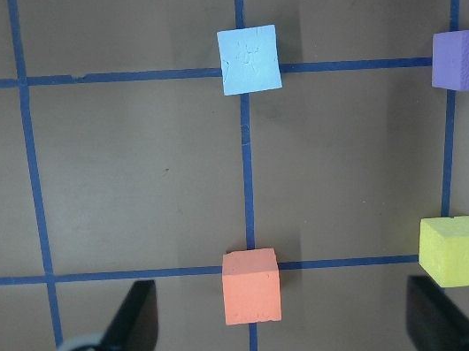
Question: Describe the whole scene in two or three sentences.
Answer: A gray surface is marked with a grid of dark blue lines, and four colored cubes sit on or near the lines: light blue, purple, yellow-green and salmon. The purple and yellow-green cubes are at the right edge of the view. Blurry dark gripper fingers show at the bottom, with part of a pale rounded shape in the lower left corner.

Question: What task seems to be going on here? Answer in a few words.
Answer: Picking or arranging colored blocks

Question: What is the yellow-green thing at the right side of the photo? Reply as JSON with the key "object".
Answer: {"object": "cube"}

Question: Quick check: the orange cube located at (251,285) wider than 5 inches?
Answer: No.

